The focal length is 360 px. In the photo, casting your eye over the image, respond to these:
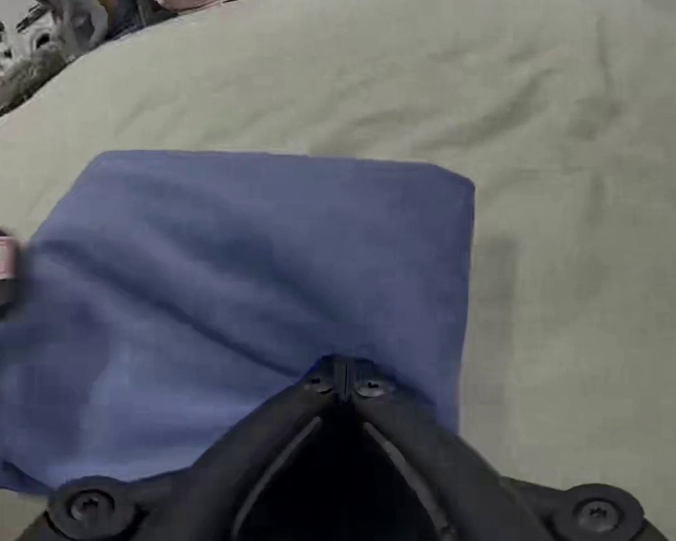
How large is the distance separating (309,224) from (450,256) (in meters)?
0.053

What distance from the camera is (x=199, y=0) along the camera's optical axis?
104.7 cm

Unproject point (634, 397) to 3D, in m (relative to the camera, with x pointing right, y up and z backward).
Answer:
(0.112, -0.056, -0.107)

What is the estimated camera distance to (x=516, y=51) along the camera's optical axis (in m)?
0.281

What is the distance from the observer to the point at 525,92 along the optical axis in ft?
0.771

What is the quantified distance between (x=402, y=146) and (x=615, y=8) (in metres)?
0.497

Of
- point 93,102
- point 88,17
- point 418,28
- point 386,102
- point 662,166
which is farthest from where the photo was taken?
point 88,17

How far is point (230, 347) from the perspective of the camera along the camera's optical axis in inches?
5.11

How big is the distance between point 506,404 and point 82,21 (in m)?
1.954

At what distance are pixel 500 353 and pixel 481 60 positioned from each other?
0.911 feet

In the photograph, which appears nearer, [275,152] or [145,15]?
[275,152]

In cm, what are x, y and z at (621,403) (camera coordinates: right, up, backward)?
(10.6, -5.7, -10.8)

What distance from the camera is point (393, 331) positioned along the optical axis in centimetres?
11.6

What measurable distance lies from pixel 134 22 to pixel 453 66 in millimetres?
1732

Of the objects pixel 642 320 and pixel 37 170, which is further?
pixel 37 170

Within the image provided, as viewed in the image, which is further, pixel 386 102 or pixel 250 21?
pixel 250 21

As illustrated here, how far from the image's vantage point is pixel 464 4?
15.95 inches

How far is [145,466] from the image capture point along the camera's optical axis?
0.376 feet

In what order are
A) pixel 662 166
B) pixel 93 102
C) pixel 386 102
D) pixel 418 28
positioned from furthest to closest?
pixel 93 102
pixel 418 28
pixel 386 102
pixel 662 166

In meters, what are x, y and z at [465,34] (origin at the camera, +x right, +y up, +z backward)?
(0.141, 0.255, -0.325)

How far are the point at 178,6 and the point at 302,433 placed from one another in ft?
5.152

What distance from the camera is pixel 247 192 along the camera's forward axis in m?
0.141

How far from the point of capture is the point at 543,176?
182mm
